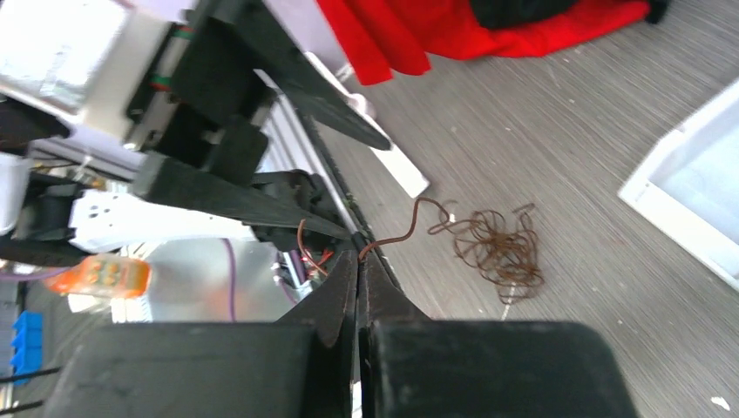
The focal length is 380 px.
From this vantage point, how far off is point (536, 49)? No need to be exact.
~45 cm

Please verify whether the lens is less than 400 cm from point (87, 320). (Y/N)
Y

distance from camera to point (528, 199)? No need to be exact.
~42 cm

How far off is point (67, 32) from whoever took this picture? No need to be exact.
~11 cm

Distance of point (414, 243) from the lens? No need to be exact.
~48 cm

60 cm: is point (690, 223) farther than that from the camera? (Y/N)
N

